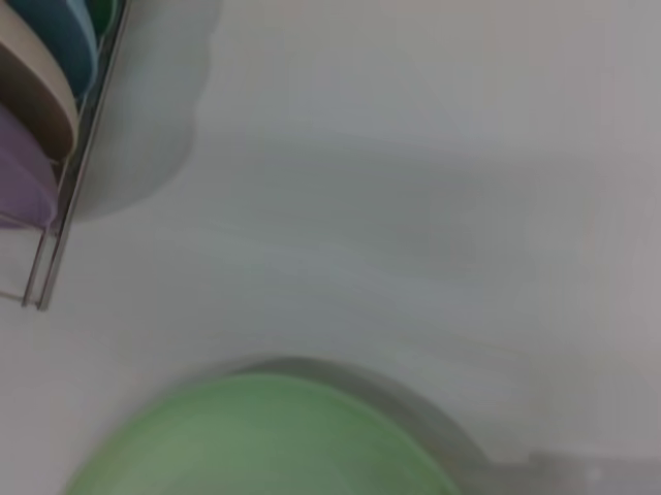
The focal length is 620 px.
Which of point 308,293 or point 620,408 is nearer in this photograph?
point 620,408

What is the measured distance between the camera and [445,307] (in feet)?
0.813

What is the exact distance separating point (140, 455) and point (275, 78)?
186mm

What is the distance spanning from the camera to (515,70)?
269 millimetres

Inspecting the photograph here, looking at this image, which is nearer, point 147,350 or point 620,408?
point 620,408

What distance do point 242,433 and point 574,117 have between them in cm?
18.5

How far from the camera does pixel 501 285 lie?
0.243m

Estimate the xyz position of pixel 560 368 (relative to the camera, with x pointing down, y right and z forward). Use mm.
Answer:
(43, 80, 226)

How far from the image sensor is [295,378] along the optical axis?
0.830 ft

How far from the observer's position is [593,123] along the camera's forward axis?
250 mm

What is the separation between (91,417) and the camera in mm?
291

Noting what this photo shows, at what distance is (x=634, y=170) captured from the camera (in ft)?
0.784

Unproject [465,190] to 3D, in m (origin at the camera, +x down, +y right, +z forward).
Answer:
(-0.024, 0.053, 0.260)

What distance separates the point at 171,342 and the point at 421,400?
11.9 centimetres

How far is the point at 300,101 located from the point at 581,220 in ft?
0.466

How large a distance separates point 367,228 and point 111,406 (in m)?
0.143

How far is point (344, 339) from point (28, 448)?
164 millimetres

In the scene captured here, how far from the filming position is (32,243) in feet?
1.094

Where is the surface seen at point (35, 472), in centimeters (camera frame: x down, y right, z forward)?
(10.4, -14.0, 29.3)

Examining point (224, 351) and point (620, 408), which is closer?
point (620, 408)

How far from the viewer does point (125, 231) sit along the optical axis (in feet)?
1.041
